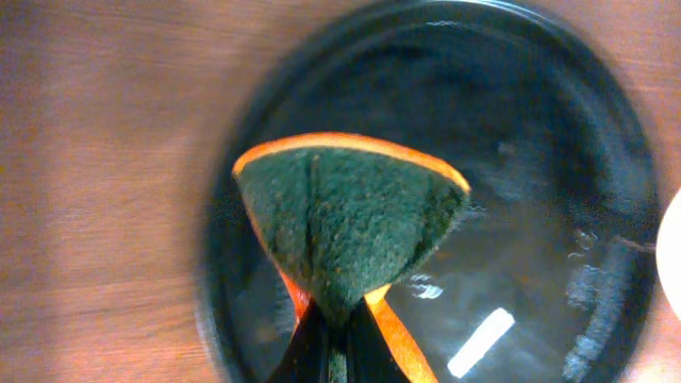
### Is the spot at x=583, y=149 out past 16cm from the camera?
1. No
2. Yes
2

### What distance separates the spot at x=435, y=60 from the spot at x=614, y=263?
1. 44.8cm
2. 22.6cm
2

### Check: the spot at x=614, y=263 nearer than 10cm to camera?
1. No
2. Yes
1

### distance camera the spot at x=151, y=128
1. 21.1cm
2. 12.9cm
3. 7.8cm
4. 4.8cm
1

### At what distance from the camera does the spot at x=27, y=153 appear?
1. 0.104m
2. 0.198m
2

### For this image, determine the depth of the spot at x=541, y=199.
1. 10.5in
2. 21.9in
1

